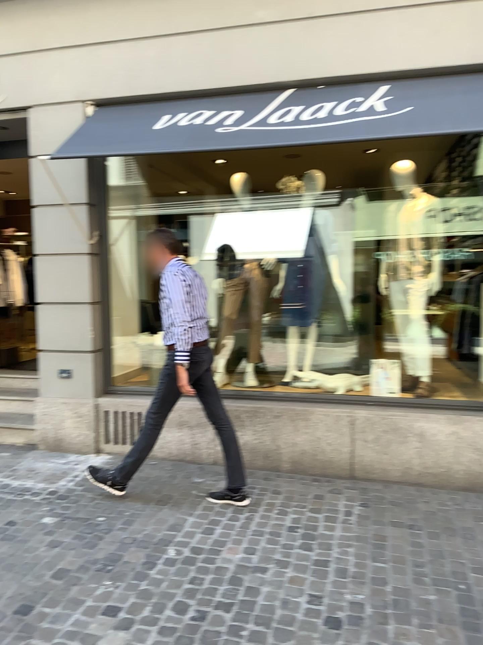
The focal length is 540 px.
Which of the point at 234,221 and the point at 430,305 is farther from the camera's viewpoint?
the point at 234,221

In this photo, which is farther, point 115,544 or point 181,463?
point 181,463

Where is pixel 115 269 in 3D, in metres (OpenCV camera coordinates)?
(-1.17, -0.47, 4.97)

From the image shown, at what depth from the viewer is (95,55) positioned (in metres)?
4.28

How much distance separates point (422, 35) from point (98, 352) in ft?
11.2

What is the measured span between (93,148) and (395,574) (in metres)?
3.37

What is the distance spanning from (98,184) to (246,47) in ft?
5.31

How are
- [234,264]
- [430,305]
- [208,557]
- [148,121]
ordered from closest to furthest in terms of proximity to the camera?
[208,557], [148,121], [430,305], [234,264]

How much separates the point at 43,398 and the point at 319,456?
7.82 feet

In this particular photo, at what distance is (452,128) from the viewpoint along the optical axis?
317 centimetres

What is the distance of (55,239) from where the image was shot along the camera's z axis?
4.48 meters

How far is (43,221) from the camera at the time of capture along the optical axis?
4500mm

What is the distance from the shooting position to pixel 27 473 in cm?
410

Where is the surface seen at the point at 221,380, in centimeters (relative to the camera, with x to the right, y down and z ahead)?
(-19, 53, 478)

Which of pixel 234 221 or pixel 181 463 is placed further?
pixel 234 221

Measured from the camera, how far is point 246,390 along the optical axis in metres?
4.41

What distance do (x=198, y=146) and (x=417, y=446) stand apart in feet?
8.60

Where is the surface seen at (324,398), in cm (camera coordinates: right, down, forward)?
(64, 60, 419)

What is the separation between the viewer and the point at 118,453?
14.6ft

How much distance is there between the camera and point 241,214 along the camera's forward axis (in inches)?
192

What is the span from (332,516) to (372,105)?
2703 millimetres

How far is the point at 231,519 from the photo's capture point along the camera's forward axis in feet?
11.0

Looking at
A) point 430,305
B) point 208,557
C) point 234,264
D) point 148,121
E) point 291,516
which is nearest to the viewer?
point 208,557
